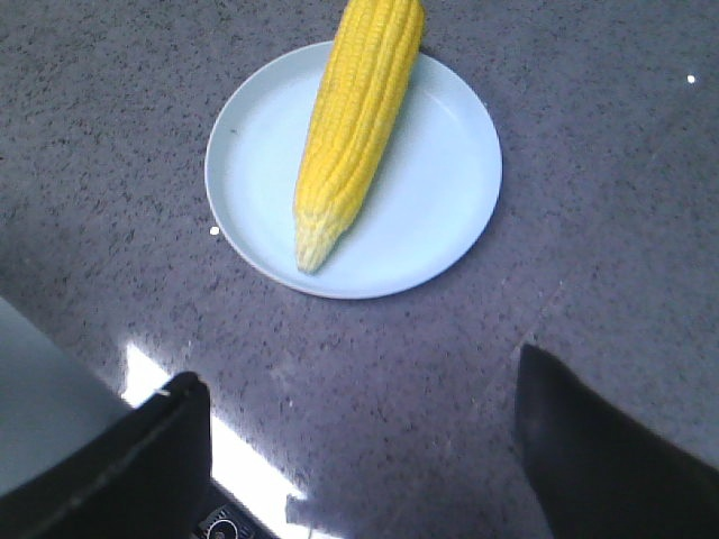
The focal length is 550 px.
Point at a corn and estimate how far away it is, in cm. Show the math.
Pixel: (365, 79)
Edges: (311, 120), (385, 143)
Apparent size = sqrt((385 - 311)^2 + (143 - 120)^2) = 77 px
Actual size: about 4.6 cm
Depth = focal length * actual size / apparent size = 550 * 4.6 / 77 = 32.9 cm
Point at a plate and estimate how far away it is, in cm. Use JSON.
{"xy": [430, 201], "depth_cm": 35.4}
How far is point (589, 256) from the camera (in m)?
0.343
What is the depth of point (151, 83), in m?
0.389
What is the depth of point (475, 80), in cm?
38.8
